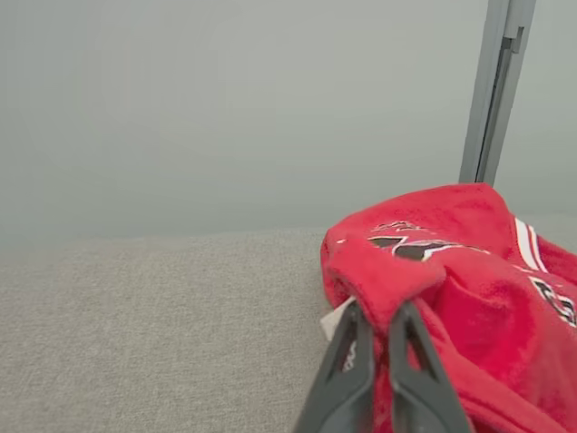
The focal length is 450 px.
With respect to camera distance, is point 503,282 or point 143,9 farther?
point 143,9

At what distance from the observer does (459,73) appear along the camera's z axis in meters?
0.593

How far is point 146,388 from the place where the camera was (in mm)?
262

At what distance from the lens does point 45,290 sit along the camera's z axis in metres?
0.367

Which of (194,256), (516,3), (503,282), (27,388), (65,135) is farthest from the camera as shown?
(65,135)

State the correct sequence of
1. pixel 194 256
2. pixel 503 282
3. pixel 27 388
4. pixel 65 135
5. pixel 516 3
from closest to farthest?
pixel 503 282
pixel 27 388
pixel 194 256
pixel 516 3
pixel 65 135

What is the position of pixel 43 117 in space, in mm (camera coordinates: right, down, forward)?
(-293, -119, 627)

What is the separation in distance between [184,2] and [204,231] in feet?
0.991

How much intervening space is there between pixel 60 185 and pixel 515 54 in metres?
0.642

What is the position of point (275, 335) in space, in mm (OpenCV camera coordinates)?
(-8, 75, 287)

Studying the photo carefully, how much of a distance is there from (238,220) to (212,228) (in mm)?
39

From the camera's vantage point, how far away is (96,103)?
0.619m

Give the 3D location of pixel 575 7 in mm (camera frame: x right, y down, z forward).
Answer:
(382, -286, 552)

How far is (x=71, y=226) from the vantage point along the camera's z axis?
70.3 centimetres

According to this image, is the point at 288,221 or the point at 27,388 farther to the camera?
the point at 288,221

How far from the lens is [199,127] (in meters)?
0.634

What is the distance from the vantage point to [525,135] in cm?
64.8

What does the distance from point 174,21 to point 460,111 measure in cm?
38.0

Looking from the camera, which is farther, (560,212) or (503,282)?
(560,212)

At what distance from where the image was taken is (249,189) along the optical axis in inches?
26.76

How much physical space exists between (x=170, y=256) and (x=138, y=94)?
0.968 feet

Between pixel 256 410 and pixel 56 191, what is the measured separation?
1.768ft

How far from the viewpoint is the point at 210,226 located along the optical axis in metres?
0.706
